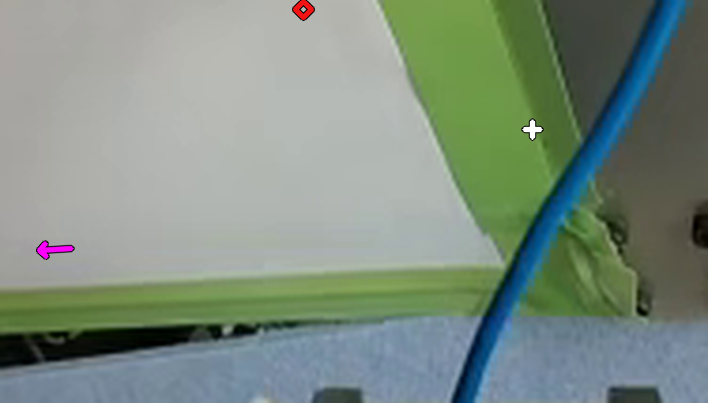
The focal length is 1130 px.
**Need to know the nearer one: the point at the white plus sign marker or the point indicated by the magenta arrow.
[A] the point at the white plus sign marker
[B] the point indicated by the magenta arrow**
[A]

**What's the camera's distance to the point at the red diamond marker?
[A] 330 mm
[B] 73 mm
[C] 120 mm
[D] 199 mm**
[A]

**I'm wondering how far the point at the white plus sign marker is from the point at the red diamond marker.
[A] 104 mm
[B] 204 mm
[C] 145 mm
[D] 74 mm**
[D]

